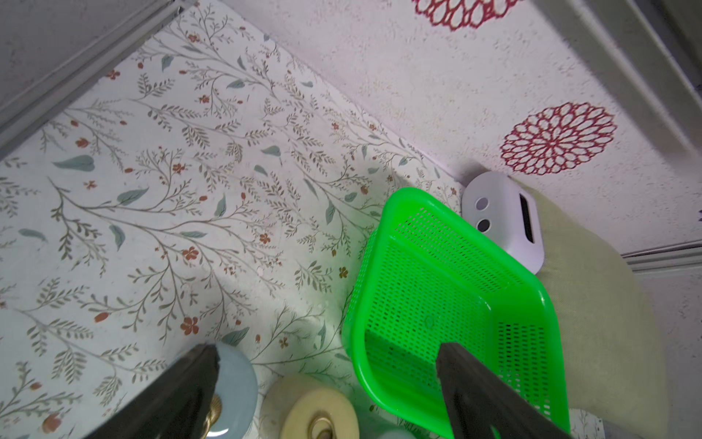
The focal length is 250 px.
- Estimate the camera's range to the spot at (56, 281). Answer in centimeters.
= 23
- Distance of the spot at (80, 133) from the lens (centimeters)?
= 28
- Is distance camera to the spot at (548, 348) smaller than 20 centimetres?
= no
